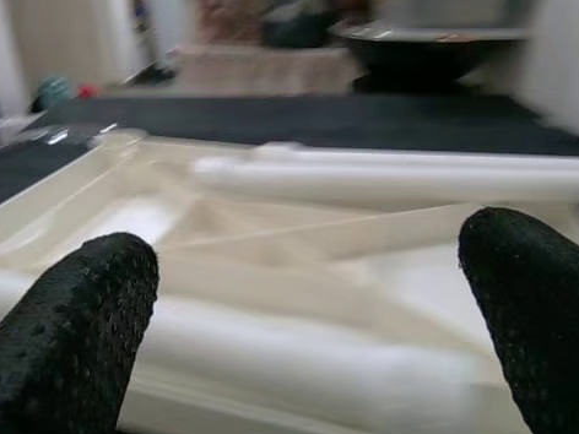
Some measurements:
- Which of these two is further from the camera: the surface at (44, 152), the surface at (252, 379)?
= surface at (44, 152)
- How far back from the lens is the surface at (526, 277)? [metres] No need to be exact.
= 0.08
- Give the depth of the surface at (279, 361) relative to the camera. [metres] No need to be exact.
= 0.22
